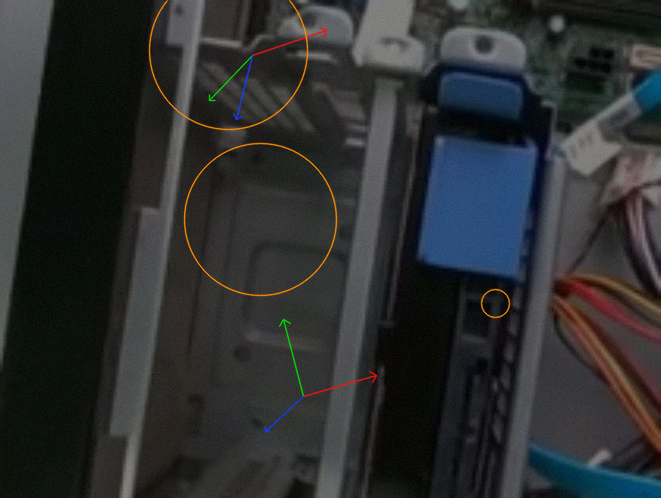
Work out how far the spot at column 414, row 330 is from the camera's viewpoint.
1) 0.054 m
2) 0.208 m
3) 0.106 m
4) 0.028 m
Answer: 2
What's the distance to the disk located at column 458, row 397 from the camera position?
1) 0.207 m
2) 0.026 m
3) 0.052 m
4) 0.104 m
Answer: 1
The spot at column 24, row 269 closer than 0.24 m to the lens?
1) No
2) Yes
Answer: 2
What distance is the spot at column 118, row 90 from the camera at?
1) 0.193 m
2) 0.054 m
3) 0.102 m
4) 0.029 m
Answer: 1
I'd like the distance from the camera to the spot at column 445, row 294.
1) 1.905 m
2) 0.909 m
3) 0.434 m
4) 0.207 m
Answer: 4
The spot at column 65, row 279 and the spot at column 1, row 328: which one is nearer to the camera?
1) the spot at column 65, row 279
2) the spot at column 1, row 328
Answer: 1
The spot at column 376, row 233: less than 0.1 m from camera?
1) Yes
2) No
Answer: 2
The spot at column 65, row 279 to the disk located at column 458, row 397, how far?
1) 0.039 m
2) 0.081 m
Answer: 2
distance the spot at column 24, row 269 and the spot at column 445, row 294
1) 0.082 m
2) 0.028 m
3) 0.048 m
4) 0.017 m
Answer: 1
